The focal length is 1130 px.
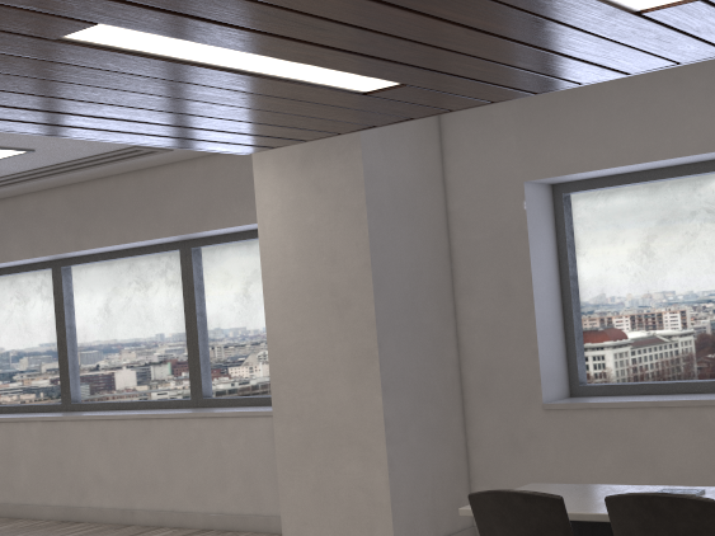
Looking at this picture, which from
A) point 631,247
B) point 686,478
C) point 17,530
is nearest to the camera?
point 686,478

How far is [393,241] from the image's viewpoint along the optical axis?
7030 mm

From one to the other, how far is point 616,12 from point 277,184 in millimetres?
3987

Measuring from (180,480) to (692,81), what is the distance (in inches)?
204

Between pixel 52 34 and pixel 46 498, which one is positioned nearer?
pixel 52 34

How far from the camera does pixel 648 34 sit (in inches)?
153

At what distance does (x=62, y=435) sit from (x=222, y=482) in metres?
1.98

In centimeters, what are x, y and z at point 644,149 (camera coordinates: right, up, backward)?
(171, 71, -664)

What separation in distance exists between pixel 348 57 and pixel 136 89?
2.72 ft

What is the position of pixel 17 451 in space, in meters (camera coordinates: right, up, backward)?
(-3.11, -1.68, -10.54)

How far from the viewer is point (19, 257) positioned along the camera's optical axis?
1046 centimetres

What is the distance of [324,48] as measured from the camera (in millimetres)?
3765

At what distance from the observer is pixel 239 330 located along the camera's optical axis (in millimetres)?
9350

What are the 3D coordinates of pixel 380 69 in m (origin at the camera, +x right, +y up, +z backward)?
(0.09, 0.73, -4.14)

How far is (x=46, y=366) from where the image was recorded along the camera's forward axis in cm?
1094

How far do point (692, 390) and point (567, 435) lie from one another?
83 centimetres

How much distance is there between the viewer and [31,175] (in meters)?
9.24

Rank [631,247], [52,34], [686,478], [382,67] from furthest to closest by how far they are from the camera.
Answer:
[631,247], [686,478], [382,67], [52,34]

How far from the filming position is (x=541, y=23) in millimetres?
3636

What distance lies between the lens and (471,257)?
741 centimetres

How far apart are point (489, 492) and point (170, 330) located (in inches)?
251

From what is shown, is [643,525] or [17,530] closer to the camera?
[643,525]

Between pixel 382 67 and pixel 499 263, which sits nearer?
pixel 382 67
